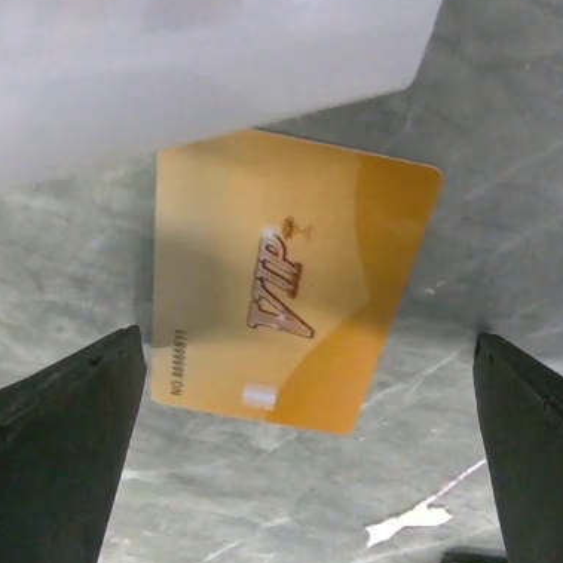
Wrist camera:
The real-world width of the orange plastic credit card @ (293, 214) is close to 5.4 centimeters.
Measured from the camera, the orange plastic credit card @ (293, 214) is 13.0 centimeters away.
